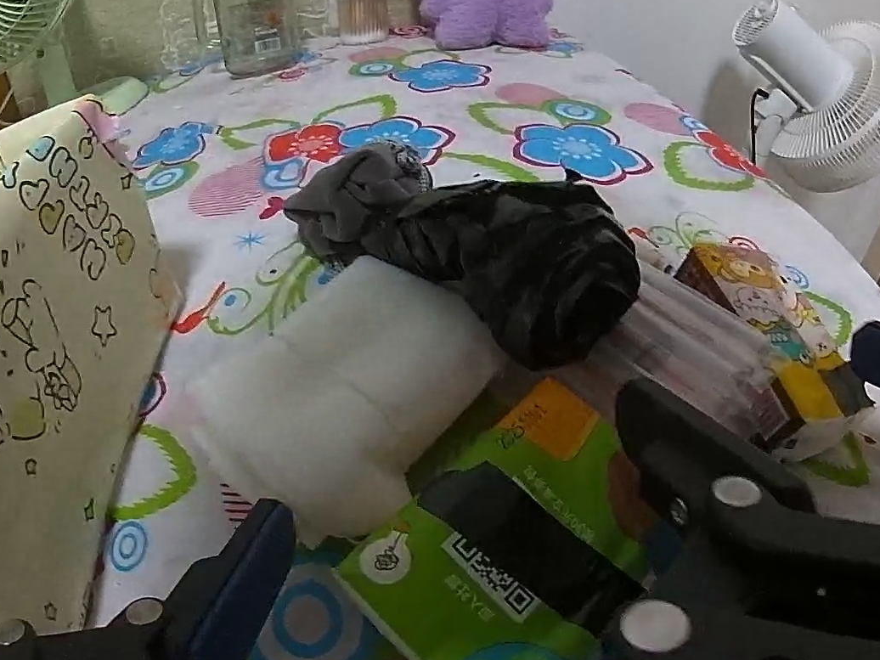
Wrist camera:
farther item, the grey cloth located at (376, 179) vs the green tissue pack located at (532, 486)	the grey cloth
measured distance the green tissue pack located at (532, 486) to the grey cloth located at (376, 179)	129 mm
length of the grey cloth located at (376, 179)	58 mm
